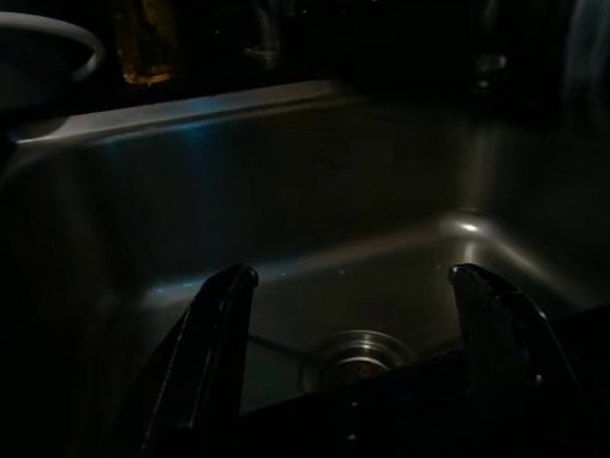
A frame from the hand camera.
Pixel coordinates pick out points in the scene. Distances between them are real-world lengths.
the spot at pixel <509, 364> to the spot at pixel <488, 328> dist: 1 centimetre.
the spot at pixel <168, 289> to the spot at pixel <181, 245> dist: 5 centimetres.
the spot at pixel <111, 203> to the spot at pixel <205, 230> dist: 9 centimetres.
the spot at pixel <205, 230> distance to camera: 48 centimetres.
the spot at pixel <473, 285> camera distance: 10 centimetres.
the spot at pixel <111, 203> camera depth: 44 centimetres.
the spot at pixel <488, 328> depth value: 9 centimetres.
